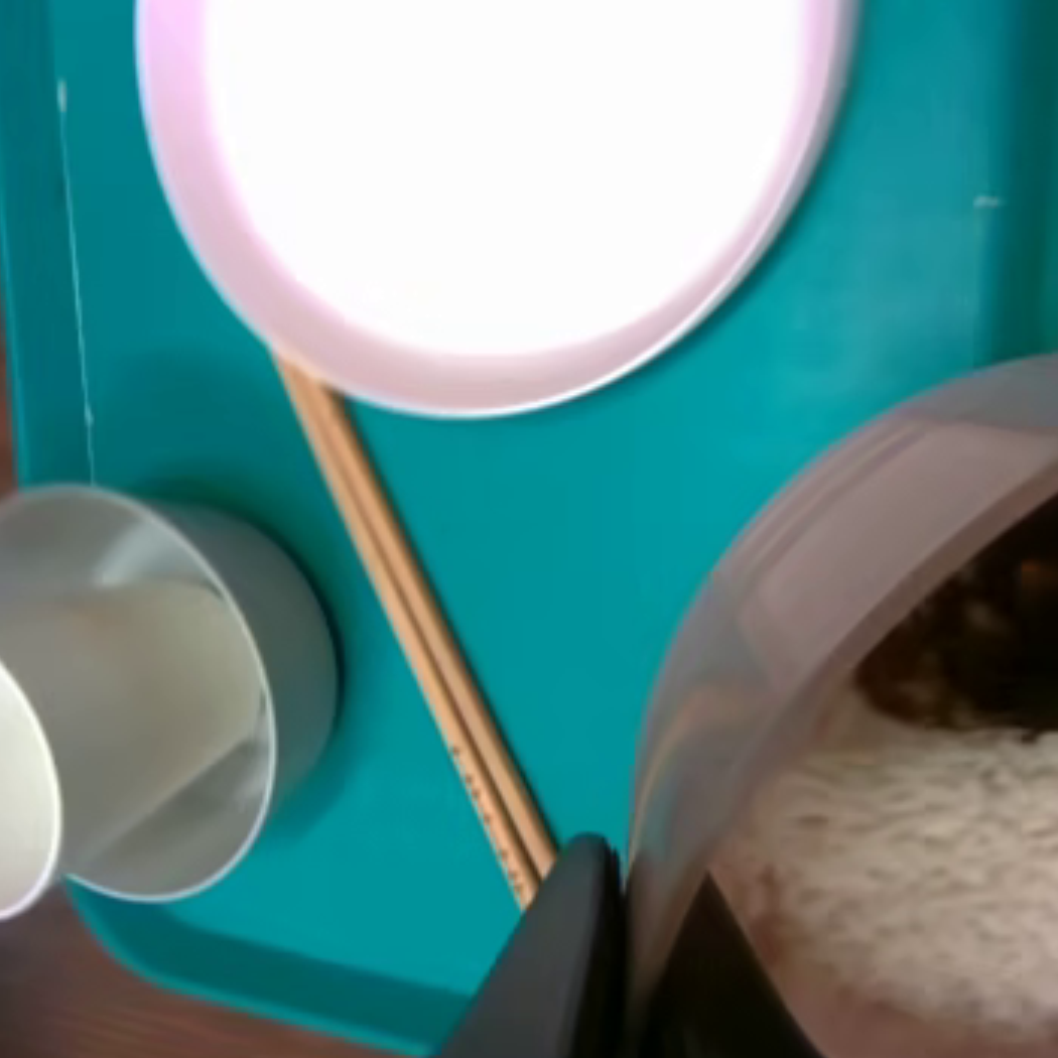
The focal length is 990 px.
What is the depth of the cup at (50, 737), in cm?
23.7
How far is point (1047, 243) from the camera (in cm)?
21.3
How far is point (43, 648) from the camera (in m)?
0.231
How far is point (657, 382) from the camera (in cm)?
25.5
